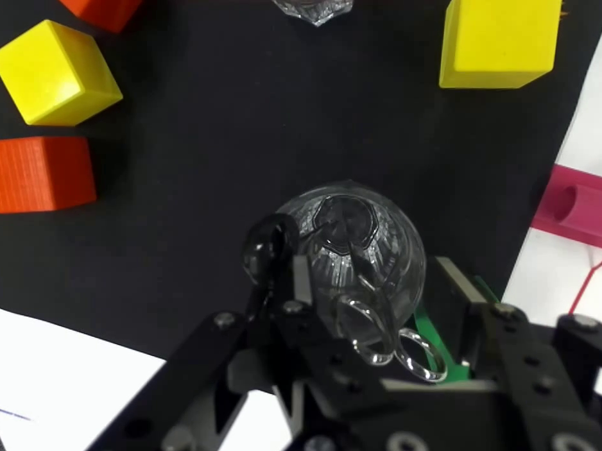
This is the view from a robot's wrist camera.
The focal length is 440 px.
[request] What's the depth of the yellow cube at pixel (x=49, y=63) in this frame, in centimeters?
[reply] Approx. 27.8 centimeters.
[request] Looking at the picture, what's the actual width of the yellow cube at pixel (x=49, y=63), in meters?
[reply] Approx. 0.067 meters.
